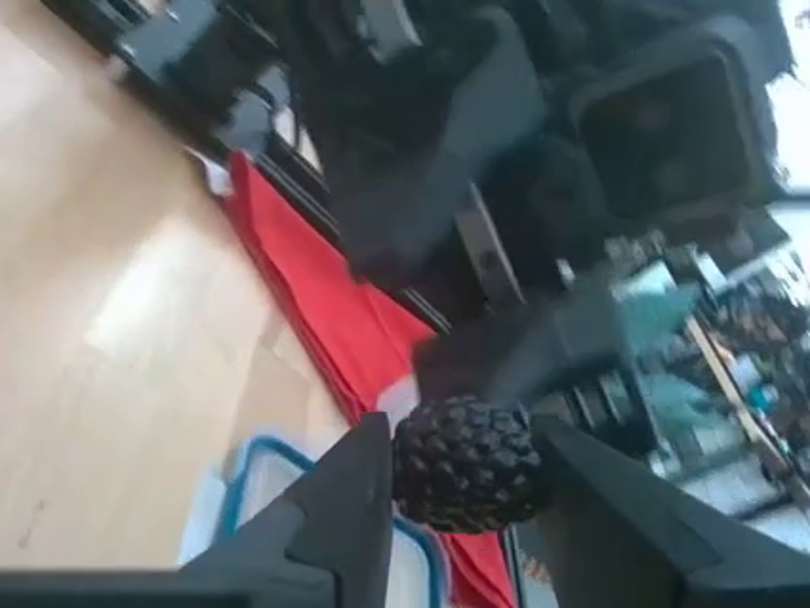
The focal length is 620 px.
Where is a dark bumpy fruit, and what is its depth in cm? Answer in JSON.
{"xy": [469, 466], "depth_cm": 9.7}
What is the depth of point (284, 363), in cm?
43.0
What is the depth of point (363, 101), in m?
0.167
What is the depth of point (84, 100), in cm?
41.4
